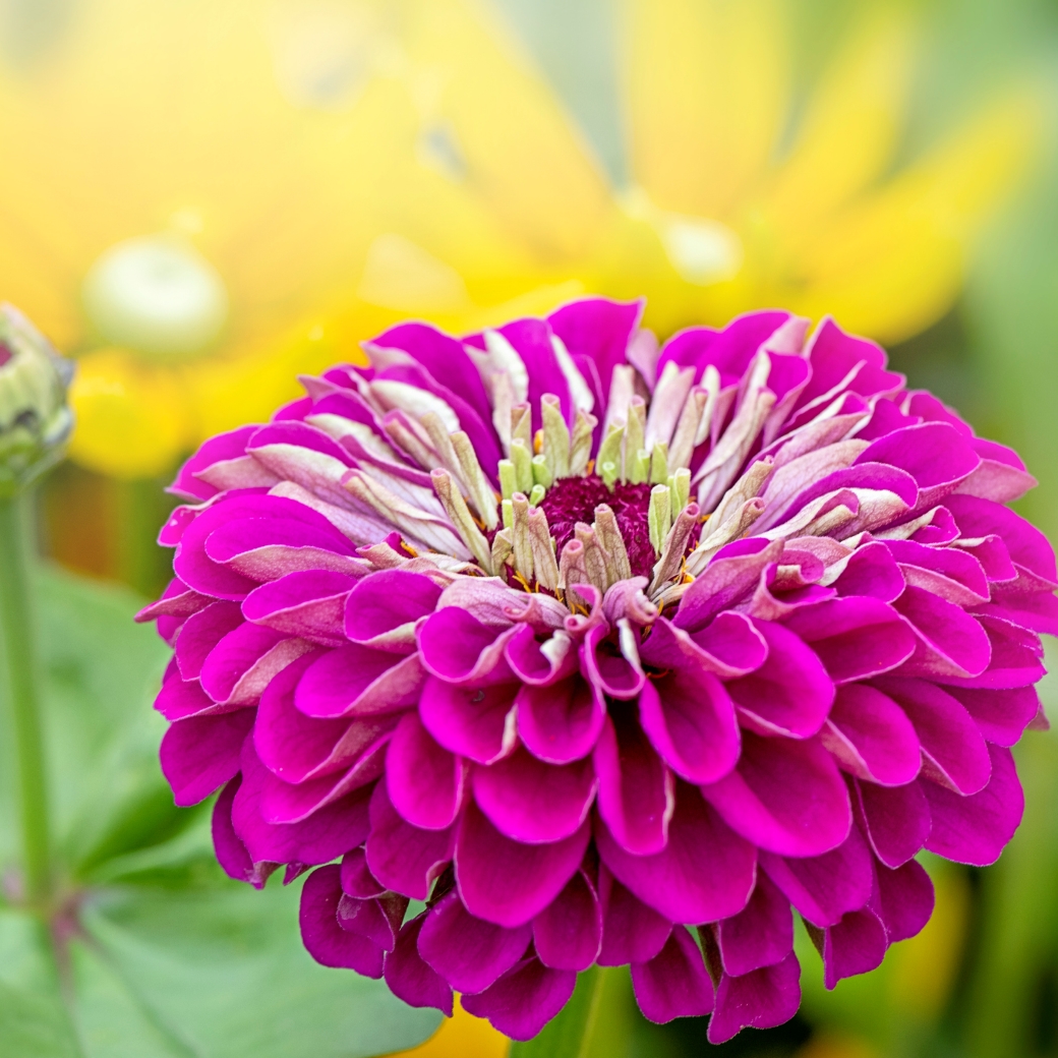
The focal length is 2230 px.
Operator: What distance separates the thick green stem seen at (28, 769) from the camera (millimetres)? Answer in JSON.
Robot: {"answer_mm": 247}
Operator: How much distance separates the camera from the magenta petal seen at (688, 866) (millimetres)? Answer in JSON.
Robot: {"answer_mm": 183}
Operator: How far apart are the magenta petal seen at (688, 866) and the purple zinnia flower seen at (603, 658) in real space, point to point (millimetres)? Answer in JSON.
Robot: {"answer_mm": 23}
